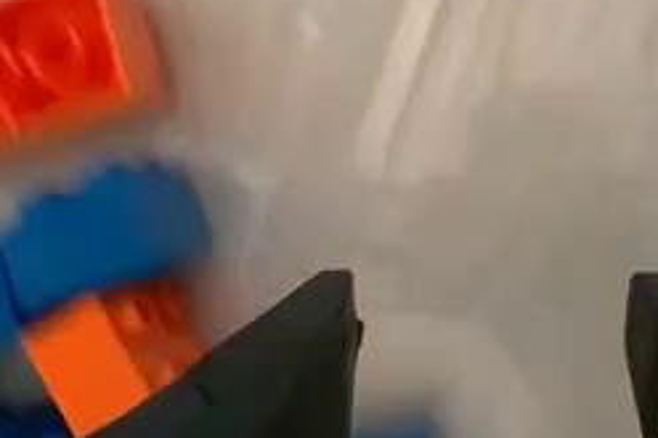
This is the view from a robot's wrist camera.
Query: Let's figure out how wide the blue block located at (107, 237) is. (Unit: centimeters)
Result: 2.1
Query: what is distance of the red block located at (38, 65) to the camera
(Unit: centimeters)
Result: 18.3
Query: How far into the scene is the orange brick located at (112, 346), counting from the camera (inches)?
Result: 6.8
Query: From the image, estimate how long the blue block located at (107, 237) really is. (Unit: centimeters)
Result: 4.2
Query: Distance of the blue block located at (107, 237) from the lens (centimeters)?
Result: 17.2
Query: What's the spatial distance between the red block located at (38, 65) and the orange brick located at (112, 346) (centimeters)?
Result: 6.2
